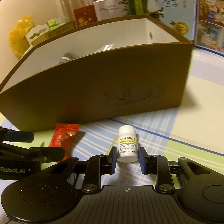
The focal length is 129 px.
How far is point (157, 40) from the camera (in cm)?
24.1
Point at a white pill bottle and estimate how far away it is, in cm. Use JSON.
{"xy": [127, 144], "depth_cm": 13.6}
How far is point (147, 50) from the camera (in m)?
0.13
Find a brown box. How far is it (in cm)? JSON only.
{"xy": [93, 93], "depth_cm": 16.8}
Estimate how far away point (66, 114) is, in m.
0.20
